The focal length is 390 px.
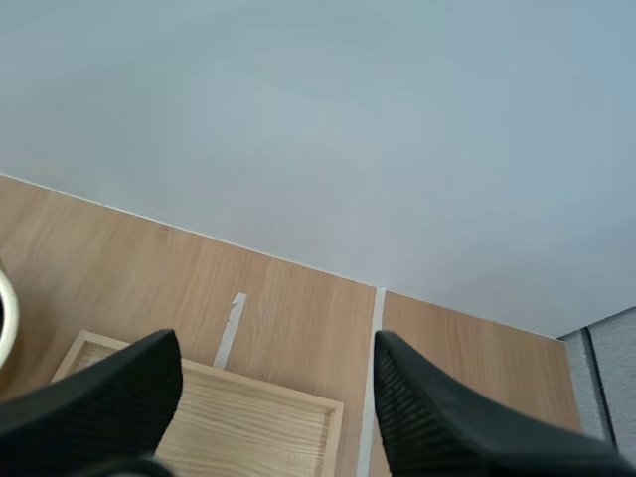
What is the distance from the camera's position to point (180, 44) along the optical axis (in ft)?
0.869

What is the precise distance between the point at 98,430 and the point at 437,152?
0.936ft

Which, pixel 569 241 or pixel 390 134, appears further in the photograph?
pixel 569 241

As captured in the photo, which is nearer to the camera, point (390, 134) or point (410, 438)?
point (410, 438)

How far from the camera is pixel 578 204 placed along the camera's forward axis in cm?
32.1

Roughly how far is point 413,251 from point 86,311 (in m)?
0.344

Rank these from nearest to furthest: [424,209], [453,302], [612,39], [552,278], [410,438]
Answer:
[410,438] → [612,39] → [424,209] → [552,278] → [453,302]

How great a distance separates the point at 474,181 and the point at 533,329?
29.6cm

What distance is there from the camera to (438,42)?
0.233 metres

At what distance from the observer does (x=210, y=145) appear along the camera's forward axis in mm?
340

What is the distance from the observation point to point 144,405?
9.5cm

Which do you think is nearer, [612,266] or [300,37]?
[300,37]

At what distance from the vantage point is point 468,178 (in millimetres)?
319

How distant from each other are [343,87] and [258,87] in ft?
0.206

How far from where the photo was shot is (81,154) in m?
0.382

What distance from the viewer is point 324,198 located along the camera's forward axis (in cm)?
37.1

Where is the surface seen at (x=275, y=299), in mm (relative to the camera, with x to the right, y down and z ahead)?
(-52, 66, 447)

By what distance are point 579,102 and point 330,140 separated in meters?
0.173

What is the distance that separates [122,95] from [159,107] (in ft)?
0.099

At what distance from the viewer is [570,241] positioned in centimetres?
36.0

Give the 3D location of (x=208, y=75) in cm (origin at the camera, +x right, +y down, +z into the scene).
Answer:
(-8.2, -12.3, 28.1)

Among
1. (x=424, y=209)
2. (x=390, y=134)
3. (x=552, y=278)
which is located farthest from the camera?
(x=552, y=278)

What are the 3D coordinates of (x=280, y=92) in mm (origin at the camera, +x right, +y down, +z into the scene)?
(-29, -110, 283)
